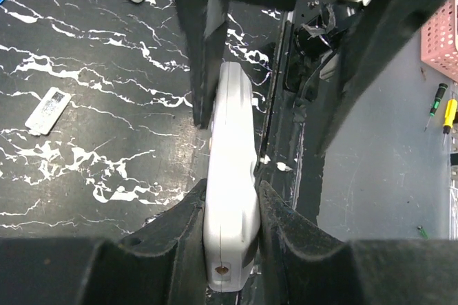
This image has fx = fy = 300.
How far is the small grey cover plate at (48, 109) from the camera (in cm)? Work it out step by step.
Physical size ≈ 6.0 cm
Edge pixels: (32, 134), (62, 91)
Size in the image = sqrt((62 - 32)^2 + (134 - 91)^2) = 52 px
Distance = focal length * physical size / size in the image = 300 * 6.0 / 52 = 34.6 cm
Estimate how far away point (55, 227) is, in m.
0.33
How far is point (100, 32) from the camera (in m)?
0.38
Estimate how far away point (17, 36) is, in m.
0.34
